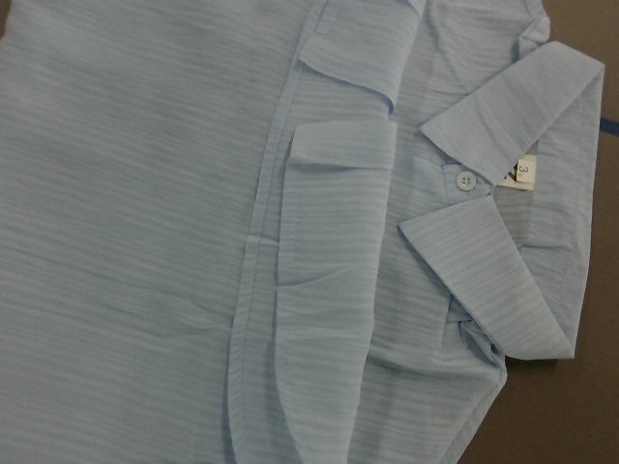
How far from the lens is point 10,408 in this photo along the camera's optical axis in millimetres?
237

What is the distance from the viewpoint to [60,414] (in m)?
0.239

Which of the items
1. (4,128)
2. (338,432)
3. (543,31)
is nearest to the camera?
(338,432)

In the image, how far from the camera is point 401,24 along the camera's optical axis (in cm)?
29.8

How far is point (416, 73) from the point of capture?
29.8cm

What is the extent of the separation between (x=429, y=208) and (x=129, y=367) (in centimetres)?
19.9

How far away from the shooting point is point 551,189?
0.288m

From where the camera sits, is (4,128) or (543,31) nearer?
(4,128)

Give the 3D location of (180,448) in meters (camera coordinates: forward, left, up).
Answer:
(0.241, 0.070, -0.117)

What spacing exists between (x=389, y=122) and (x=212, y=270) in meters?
0.140

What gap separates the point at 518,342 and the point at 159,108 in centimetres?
25.7

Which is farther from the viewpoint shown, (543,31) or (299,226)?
(543,31)

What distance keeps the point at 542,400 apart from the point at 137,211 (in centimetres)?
26.3

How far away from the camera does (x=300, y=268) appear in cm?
26.2

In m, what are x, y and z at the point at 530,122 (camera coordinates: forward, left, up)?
(0.296, -0.145, 0.072)

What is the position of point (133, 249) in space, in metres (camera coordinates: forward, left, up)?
(0.258, 0.102, -0.011)

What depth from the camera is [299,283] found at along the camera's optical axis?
0.260m

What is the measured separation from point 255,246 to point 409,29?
6.98 inches

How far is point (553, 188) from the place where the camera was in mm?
288

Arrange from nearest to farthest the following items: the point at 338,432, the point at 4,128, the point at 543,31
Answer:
1. the point at 338,432
2. the point at 4,128
3. the point at 543,31

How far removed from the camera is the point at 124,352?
0.248 metres

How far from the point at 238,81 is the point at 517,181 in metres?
0.190

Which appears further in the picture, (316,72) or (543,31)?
(543,31)
